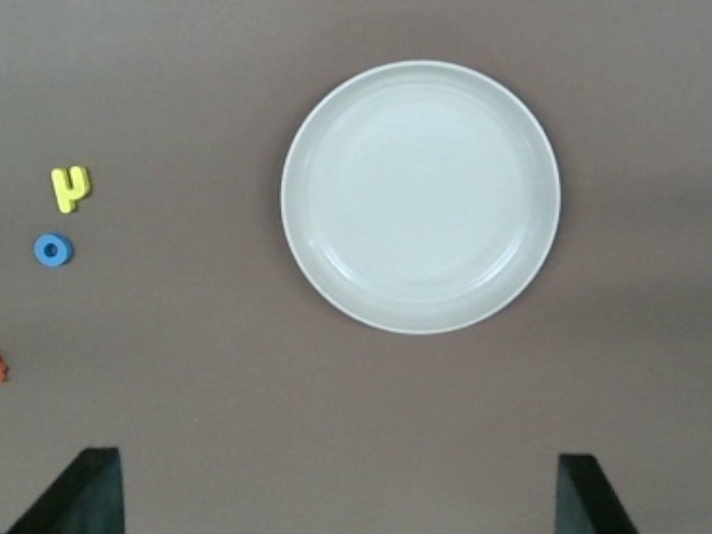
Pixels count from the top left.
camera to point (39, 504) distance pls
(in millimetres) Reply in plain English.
In this image, the depth of point (39, 504) is roughly 132 millimetres.
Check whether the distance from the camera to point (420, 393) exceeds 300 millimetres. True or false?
true
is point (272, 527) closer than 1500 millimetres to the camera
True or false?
true
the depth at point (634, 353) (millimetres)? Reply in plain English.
The distance between the lens and point (634, 353) is 568 millimetres.
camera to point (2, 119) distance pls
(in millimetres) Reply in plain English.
The camera is separated from point (2, 119) by 556 millimetres.
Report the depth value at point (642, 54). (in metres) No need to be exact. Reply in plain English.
Point (642, 54) sits 0.51 metres from the camera.
